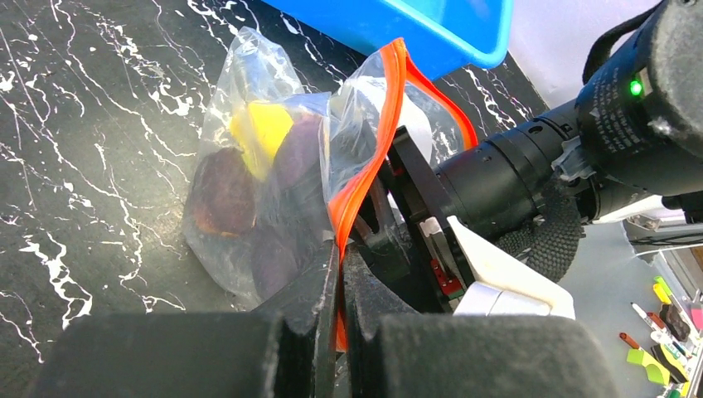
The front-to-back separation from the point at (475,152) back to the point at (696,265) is fifty-eight centimetres.
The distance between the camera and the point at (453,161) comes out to seventeen centimetres.
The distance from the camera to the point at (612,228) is sixty-six centimetres.
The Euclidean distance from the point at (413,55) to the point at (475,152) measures thirty-four centimetres.
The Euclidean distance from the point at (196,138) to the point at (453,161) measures thirty-one centimetres.
